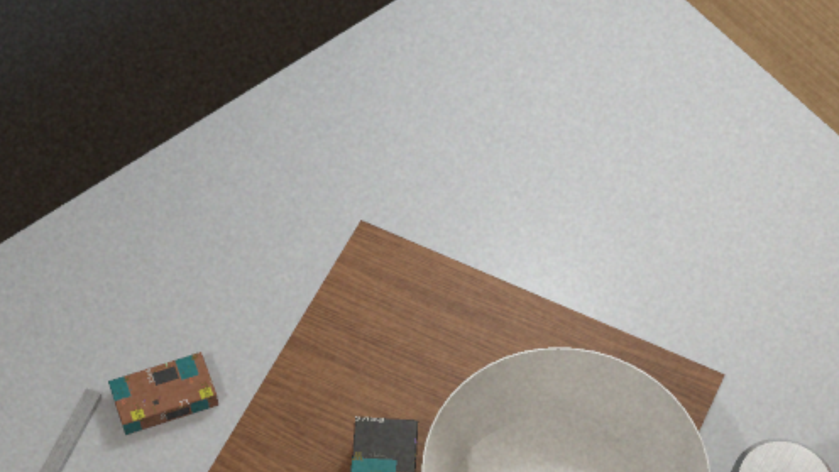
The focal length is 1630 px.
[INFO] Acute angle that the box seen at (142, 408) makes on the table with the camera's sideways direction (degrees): 21
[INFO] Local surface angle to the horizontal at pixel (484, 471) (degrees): 0
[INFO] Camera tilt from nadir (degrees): 33
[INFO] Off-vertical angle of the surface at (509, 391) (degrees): 13
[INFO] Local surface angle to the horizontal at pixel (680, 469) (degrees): 77
